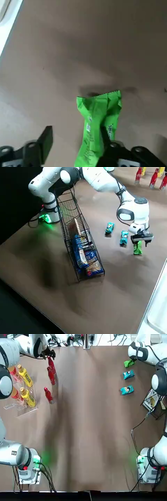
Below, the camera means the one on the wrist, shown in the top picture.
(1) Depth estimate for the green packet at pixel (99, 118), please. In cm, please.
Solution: The camera is 15.6cm from the green packet at pixel (99, 118).
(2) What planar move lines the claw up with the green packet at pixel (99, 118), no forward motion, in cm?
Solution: Slide 2.7cm right and 1.5cm up.
